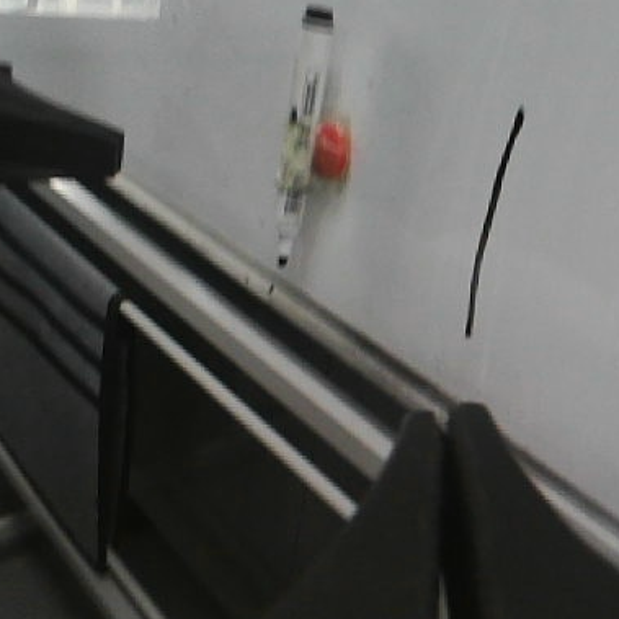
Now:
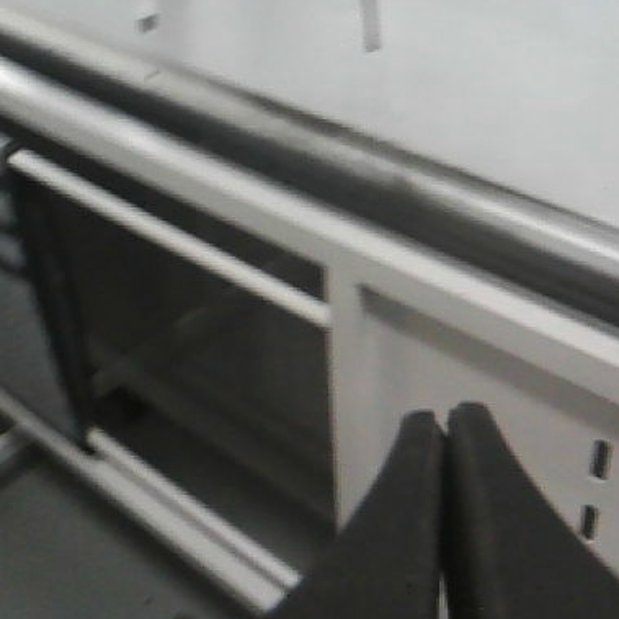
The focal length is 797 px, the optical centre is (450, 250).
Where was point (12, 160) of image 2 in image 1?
[121, 307]
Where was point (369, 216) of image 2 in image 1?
hidden
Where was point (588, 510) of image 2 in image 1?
out of view
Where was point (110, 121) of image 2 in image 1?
[222, 308]
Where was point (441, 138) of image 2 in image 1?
[509, 423]
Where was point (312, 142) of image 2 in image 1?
[396, 389]
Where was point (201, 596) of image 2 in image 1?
out of view
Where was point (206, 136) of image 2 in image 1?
[304, 349]
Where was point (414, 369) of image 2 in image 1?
hidden
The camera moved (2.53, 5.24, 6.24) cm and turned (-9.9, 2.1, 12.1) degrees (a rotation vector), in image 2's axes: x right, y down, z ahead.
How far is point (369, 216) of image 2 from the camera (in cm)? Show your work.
Same point in image 1: hidden, so can't triangulate
Depth by eye ≈ 36.2 cm
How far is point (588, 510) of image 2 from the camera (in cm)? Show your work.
Same point in image 1: out of view, so can't triangulate
Depth by eye ≈ 36.8 cm
